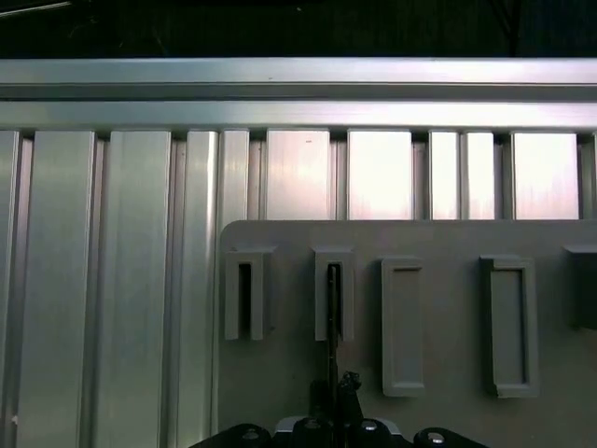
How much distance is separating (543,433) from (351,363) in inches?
3.62

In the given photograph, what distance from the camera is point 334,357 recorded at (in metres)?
0.15

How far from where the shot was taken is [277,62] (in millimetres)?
182

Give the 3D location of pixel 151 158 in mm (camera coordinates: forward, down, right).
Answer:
(182, -35, -72)

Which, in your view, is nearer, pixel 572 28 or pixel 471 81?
pixel 471 81

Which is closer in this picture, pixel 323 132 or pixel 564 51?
pixel 323 132

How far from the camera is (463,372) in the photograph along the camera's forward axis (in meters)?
0.17

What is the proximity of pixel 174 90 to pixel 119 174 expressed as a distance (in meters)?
0.05

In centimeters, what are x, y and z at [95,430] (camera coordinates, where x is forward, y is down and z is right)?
(17.7, 9.8, -9.8)

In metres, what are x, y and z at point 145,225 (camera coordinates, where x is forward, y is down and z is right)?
(0.180, -0.002, -0.074)

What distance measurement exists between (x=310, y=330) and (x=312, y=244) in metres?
0.04

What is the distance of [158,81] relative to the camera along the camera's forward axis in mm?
182

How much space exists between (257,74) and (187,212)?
0.08 metres

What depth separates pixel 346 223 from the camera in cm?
17.1

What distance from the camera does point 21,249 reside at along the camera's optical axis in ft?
0.59

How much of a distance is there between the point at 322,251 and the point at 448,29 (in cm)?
107.5

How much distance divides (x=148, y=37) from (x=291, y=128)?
1.03 metres

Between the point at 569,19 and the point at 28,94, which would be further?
the point at 569,19

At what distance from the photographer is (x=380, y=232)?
0.17 metres

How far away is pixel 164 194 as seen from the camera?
7.11 inches

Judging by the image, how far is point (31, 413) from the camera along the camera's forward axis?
17.7cm
